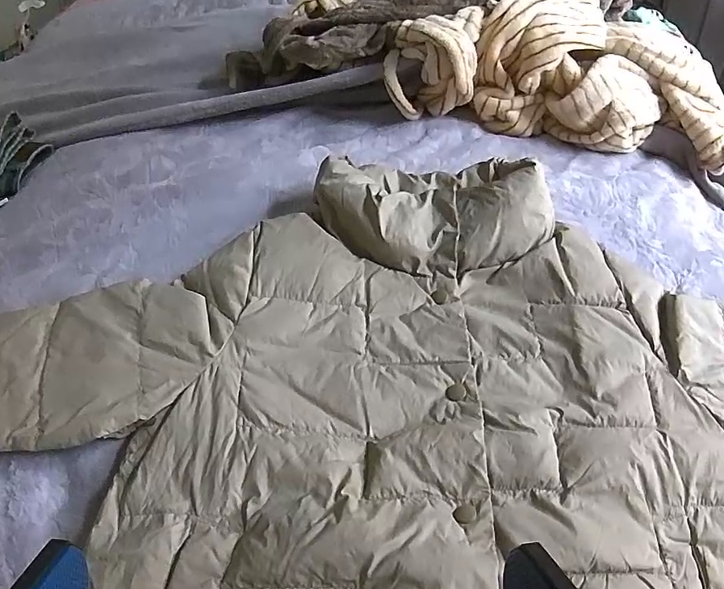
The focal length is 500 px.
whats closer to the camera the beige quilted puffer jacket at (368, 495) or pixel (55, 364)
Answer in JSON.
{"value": "beige quilted puffer jacket at (368, 495)"}
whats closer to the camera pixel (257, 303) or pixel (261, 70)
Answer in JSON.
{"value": "pixel (257, 303)"}
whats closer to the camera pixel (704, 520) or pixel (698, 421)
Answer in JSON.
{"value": "pixel (704, 520)"}
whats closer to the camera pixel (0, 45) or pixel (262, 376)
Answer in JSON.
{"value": "pixel (262, 376)"}
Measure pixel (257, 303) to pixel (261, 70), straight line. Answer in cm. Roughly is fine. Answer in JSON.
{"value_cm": 43}
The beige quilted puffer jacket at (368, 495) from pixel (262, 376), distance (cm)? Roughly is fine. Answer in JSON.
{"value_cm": 14}
